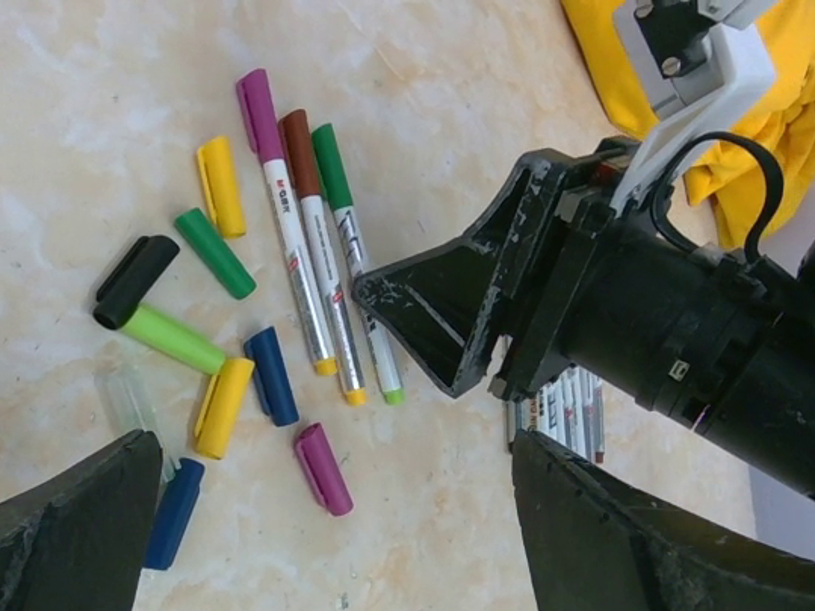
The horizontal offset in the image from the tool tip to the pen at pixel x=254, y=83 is 36 mm left.
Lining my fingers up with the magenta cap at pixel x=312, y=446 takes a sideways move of 10 mm left.
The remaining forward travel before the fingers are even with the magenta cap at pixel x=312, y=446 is 74 mm.
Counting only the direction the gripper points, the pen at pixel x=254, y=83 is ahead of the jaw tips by 200 mm.
